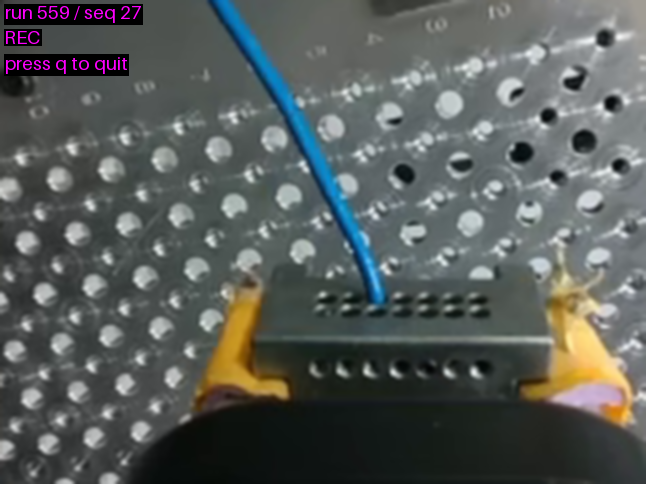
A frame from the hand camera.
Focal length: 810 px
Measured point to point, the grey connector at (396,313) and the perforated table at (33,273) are 23.1 centimeters apart.
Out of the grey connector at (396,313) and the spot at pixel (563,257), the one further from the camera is the spot at pixel (563,257).
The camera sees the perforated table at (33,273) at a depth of 31.7 centimeters.
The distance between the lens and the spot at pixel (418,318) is 11.6 centimeters.
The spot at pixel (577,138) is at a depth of 27.6 centimeters.
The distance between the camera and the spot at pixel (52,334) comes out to 32.3 centimeters.
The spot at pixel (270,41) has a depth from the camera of 27.8 centimeters.
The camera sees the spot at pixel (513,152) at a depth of 27.7 centimeters.
